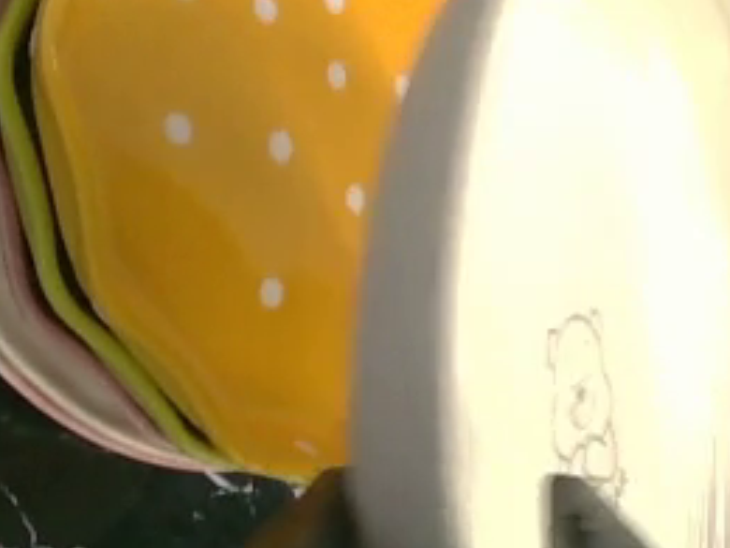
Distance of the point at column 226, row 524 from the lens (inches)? 13.7
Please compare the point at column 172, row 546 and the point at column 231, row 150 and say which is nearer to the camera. point at column 231, row 150
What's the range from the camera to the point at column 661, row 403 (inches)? 8.9
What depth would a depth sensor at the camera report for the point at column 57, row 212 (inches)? 9.7
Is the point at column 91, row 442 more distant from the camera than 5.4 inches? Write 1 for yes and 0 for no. 1
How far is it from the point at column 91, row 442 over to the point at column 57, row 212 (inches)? 3.8
